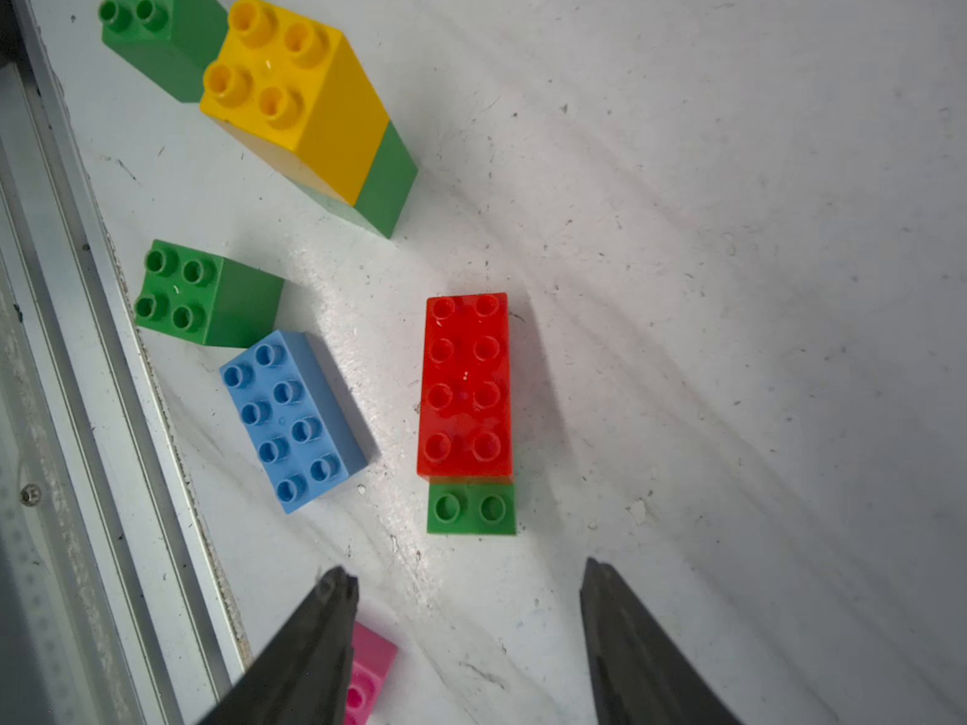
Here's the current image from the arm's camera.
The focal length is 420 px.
Question: Give the along-axis distance from the fingertip plane to the green base cube @ (476, 506). Give it in mm. Just the number.
Answer: 45

Question: Is the arm lined up on the green base cube @ (476, 506), give or take 10 millimetres?
Answer: No.

